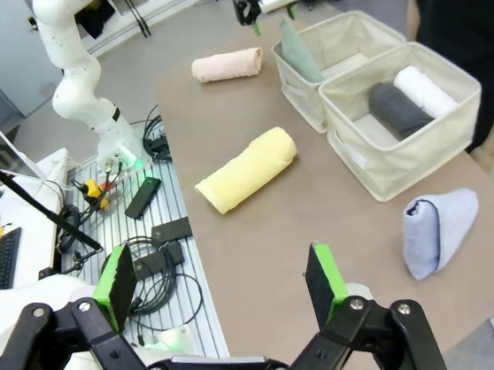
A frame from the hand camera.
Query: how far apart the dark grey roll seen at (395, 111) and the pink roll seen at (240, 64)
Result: 49.6 cm.
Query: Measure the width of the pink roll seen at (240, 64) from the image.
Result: 7.8 cm.
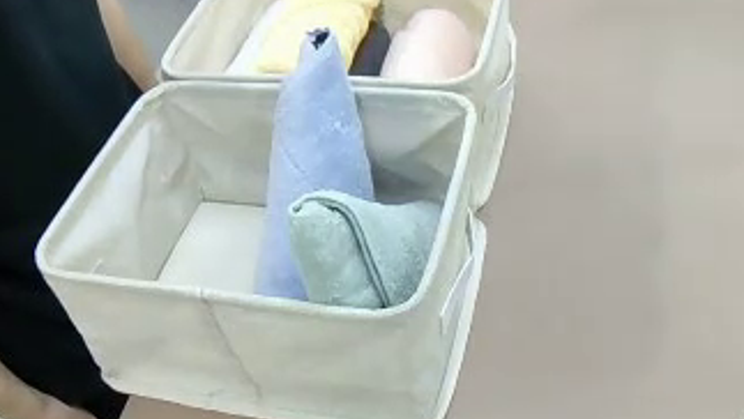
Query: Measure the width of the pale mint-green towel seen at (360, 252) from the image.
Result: 6.6 cm.
